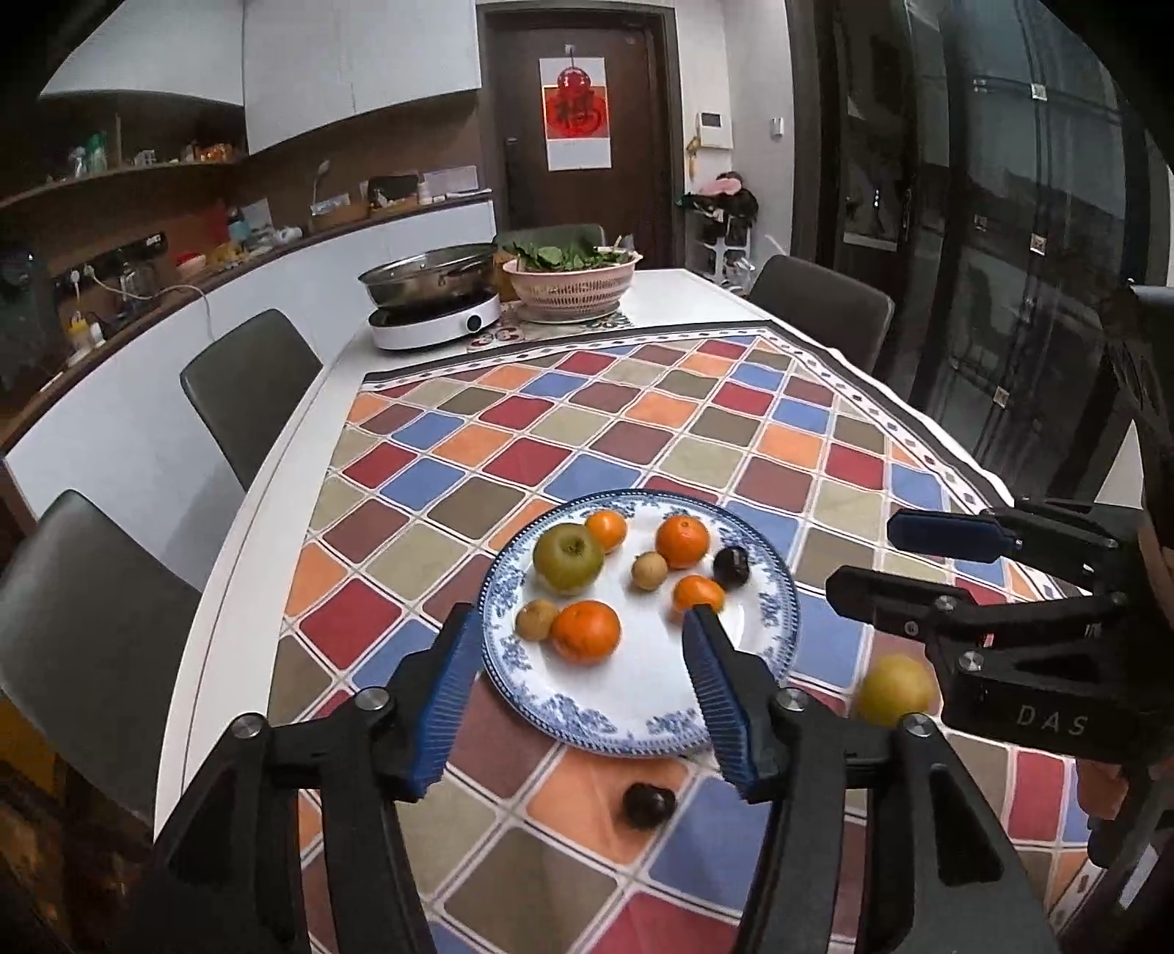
Between the dark plum and the blue-and-white plate, the one closer to the camera is the blue-and-white plate.
For the yellow fruit versus the green apple, the deeper object is the green apple.
From the look of it, the steel pot is 65.8 centimetres from the camera.
